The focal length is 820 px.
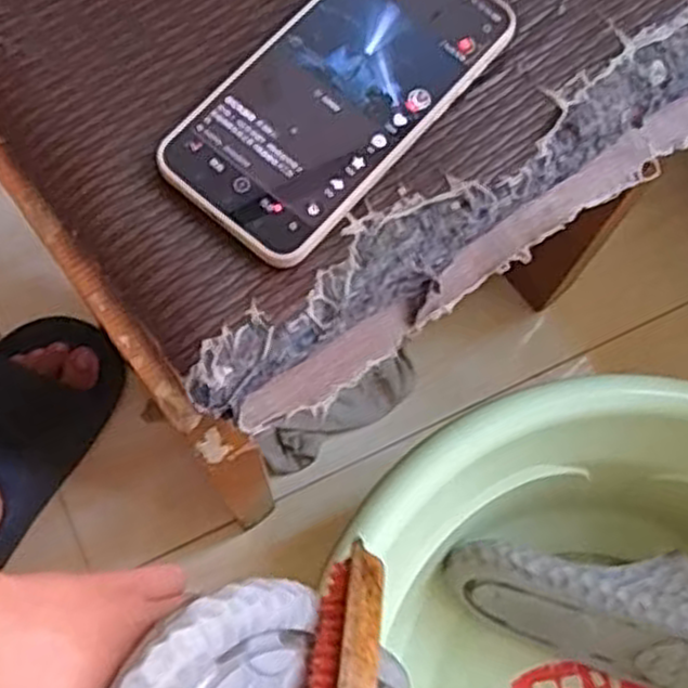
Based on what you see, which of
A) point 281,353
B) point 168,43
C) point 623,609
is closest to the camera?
point 281,353

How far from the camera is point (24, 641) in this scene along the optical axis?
29.2 centimetres

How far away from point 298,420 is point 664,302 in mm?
383

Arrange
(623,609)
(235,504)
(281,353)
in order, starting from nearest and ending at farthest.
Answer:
1. (281,353)
2. (623,609)
3. (235,504)

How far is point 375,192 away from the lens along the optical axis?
0.36 m

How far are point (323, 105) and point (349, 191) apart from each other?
0.04 m

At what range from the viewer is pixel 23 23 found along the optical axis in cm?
37.8

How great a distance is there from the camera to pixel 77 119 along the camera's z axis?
14.30 inches

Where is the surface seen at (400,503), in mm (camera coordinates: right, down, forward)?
(39, 109, 565)

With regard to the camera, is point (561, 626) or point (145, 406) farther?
point (145, 406)

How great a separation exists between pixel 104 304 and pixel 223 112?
0.320 feet

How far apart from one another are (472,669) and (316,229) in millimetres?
486

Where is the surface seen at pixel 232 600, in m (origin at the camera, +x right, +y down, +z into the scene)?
(-0.045, 0.103, 0.332)

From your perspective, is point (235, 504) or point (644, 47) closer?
point (644, 47)

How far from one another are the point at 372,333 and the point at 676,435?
329 millimetres

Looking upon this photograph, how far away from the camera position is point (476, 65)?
37.0 centimetres

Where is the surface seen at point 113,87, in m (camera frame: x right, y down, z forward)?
(-0.104, -0.115, 0.368)

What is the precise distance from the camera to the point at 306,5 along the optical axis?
0.38 meters

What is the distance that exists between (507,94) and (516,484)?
33.6 cm

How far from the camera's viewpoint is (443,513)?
594 millimetres

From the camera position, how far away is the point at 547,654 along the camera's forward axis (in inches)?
27.02

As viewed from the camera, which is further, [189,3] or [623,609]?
[623,609]

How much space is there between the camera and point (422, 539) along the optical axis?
0.59 m
